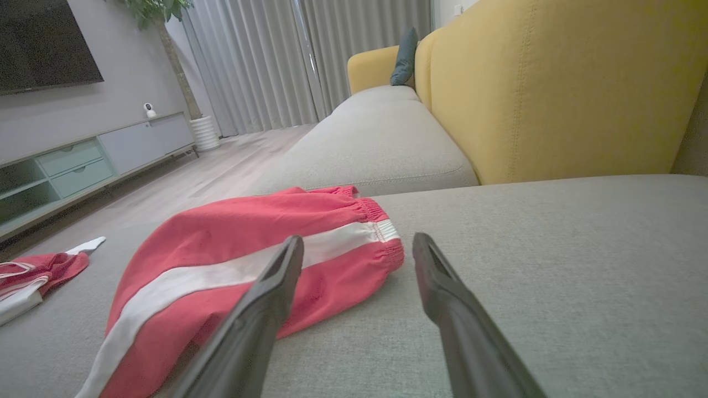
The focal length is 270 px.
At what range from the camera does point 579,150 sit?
0.449m

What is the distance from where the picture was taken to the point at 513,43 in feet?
1.402

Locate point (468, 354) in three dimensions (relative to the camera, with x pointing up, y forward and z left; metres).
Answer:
(-0.031, 0.062, -0.026)

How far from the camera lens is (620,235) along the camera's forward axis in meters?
0.242

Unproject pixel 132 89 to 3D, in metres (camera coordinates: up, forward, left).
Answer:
(1.273, 2.549, 2.139)

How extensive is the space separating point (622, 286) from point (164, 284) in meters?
0.334

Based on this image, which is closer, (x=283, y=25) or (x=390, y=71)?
(x=390, y=71)

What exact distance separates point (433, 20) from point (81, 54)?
329.2 centimetres

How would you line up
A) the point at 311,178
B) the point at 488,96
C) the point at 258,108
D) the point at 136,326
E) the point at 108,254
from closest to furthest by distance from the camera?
the point at 136,326, the point at 108,254, the point at 488,96, the point at 311,178, the point at 258,108

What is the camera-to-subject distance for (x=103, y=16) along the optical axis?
7.512ft

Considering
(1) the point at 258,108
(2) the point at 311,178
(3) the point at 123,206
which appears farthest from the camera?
(1) the point at 258,108

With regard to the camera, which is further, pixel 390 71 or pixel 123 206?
pixel 390 71

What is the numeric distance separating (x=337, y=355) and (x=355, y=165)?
50.2cm

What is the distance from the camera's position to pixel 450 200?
36.2 cm

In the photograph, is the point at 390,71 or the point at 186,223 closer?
the point at 186,223

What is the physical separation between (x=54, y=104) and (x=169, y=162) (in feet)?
3.673

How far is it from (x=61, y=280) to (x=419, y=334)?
0.470 meters

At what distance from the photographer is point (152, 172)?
271.8 centimetres

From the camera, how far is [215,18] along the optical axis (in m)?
3.291

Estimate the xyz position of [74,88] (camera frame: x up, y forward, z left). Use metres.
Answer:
(1.051, 2.043, 2.218)

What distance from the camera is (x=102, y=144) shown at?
6.492 ft

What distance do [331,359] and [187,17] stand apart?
4.605m

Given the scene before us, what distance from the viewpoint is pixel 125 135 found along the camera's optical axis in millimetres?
2168
